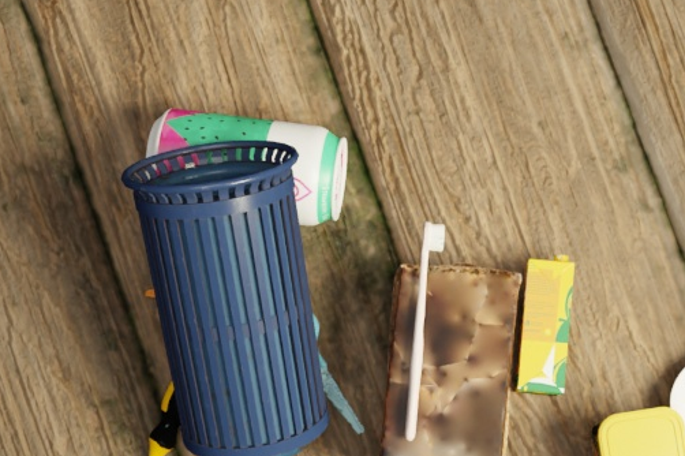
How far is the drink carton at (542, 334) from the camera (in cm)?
111.7
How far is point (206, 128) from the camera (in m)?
1.065
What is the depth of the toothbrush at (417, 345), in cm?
102.6
